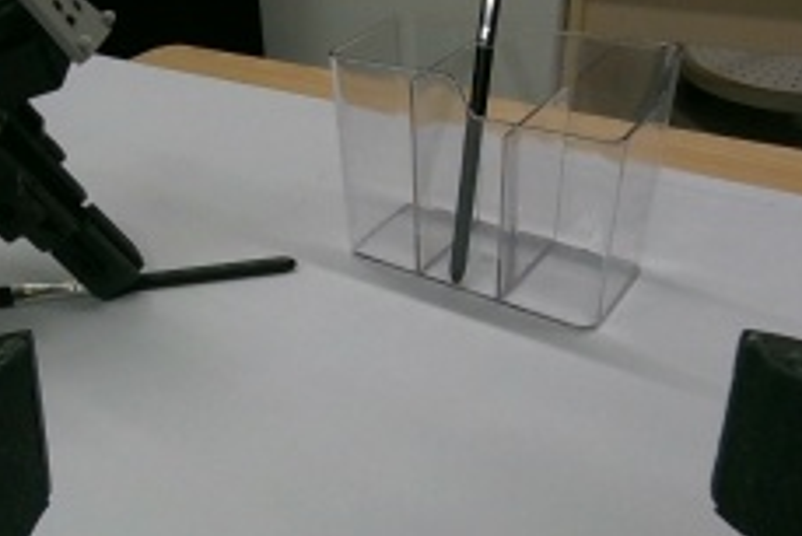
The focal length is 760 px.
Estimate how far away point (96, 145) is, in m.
0.531
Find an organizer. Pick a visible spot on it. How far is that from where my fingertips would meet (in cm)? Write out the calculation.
Where the fingertips would meet: at (370, 359), depth ≈ 11.2 cm
Organizer: at (576, 113), depth ≈ 32.3 cm
Forward = object depth − fingertip depth = 32.3 − 11.2 = 21.1 cm
Right of the fingertips ≈ 10.4 cm
Down from the fingertips ≈ -9.2 cm
Distance = √(forward² + right² + down²) = √(21.1² + 10.4² + (-9.2)²) = 25.3 cm
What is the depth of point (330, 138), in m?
0.498
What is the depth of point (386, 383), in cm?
30.5
